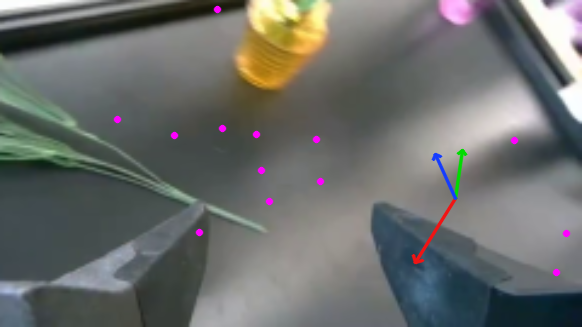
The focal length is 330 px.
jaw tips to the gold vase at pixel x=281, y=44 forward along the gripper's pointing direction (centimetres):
21
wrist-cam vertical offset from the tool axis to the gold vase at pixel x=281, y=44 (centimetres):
up: 5
